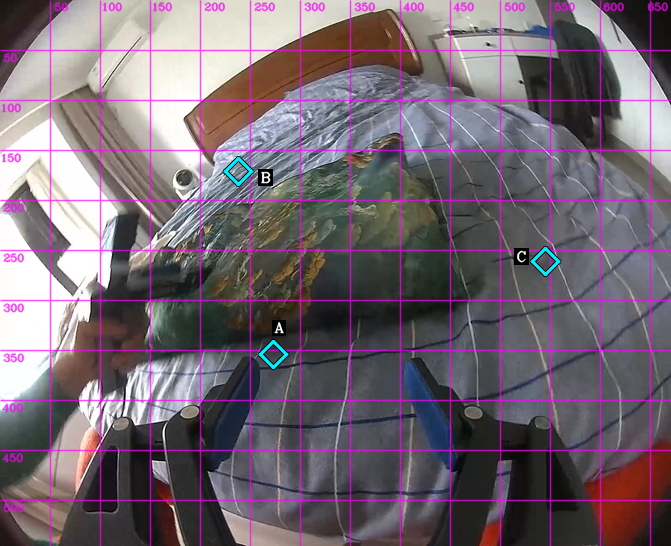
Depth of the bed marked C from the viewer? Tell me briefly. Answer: The bed marked C sits about 15.6 cm away.
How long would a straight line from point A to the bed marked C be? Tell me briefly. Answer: roughly 25.3 cm
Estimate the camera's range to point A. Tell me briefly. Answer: 22.7 cm, roughly.
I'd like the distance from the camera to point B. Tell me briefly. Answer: That's 104.2 cm.
